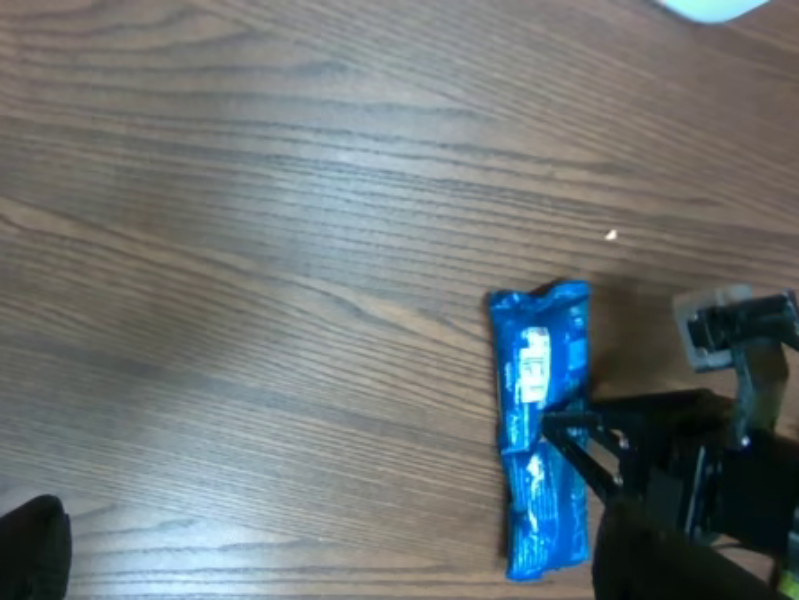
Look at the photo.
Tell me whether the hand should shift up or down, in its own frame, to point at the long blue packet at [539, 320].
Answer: down
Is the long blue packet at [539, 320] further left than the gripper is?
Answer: nope
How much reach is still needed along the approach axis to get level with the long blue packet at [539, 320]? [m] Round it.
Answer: around 0.25 m
